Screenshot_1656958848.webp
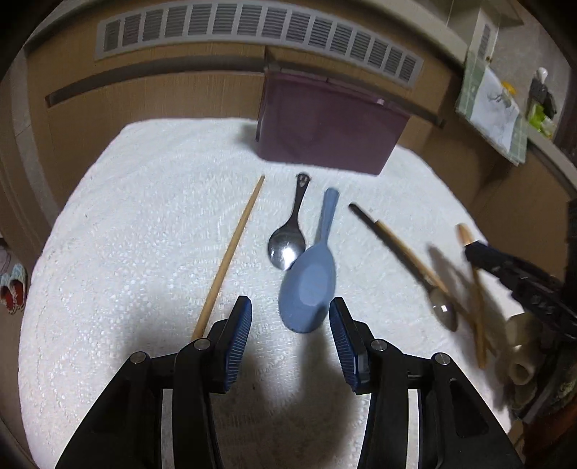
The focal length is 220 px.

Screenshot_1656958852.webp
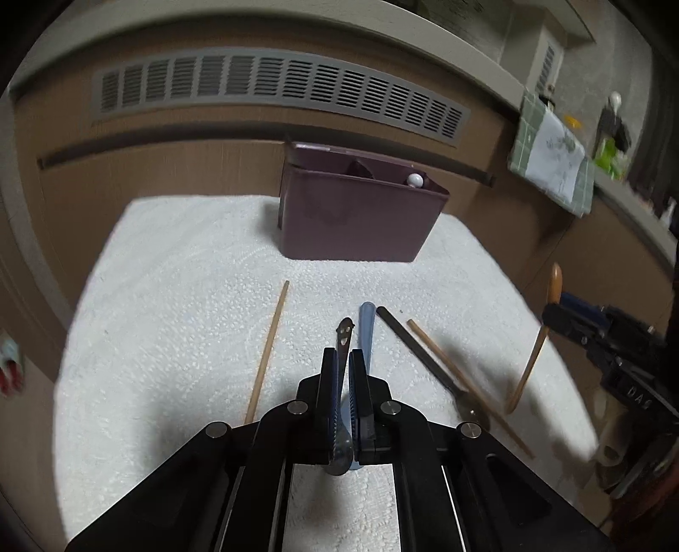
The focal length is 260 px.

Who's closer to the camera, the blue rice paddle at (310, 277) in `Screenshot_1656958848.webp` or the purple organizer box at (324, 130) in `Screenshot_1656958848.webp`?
the blue rice paddle
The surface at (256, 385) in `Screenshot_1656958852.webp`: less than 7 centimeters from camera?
nope
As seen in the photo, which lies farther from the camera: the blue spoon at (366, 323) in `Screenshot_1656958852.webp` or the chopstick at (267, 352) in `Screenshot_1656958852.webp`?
the blue spoon
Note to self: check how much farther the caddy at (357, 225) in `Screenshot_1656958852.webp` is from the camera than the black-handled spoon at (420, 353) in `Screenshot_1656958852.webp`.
3.9 centimeters
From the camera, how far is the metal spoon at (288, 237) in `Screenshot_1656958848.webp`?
17.2 centimeters
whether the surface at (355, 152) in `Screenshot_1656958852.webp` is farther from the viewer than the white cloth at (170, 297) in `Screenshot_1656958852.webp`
yep
